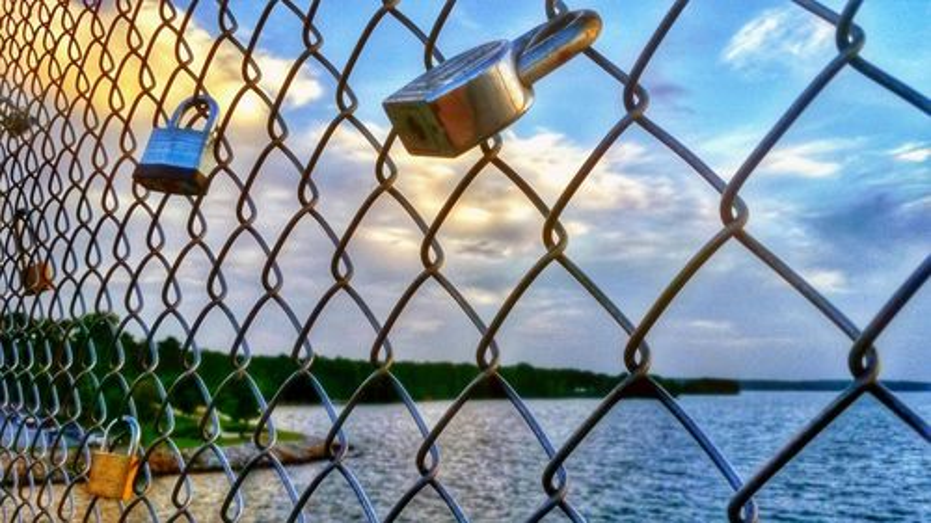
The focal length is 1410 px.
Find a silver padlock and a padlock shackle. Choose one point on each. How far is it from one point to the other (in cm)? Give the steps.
Silver padlock: at (485, 86), depth ≈ 43.0 cm
Padlock shackle: at (555, 43), depth ≈ 43.5 cm
Difference in the image plane ≈ 2.6 cm
Depth difference = 43.5 − 43.0 = 0.5 cm
Straight-line distance = √(difference in the image plane² + depth difference²) = √(2.6² + 0.5²) = 2.6 cm
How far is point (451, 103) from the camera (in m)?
0.43
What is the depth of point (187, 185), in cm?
62.3
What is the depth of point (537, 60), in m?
0.43
